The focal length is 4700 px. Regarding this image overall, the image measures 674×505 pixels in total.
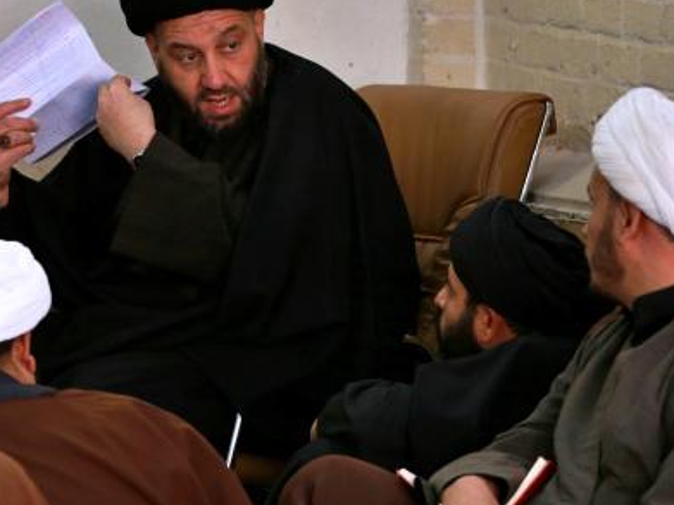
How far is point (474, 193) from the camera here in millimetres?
11258

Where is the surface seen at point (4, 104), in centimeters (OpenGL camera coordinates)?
(-77, 34, -1089)

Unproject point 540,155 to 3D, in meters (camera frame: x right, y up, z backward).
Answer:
(0.51, 0.24, -11.71)

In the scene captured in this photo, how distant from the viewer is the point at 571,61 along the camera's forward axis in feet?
38.8

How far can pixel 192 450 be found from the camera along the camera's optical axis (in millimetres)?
8245

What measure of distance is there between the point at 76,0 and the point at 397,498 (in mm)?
3581

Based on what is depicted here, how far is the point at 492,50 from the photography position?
12.6 metres

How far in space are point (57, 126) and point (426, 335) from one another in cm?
109

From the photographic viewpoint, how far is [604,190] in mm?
8935

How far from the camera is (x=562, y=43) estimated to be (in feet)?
39.1

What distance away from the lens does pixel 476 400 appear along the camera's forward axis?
9510 millimetres

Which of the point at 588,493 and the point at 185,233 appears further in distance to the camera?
the point at 185,233

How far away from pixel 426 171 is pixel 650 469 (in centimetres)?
304

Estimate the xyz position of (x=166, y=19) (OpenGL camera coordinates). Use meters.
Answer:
(-0.40, 0.55, -11.05)

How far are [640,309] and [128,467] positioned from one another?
1.23 meters

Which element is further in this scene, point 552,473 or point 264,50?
point 264,50

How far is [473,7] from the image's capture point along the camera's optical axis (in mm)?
12714

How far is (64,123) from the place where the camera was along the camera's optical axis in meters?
11.1

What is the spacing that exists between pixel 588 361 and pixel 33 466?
1.54m

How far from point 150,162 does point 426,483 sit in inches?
73.3
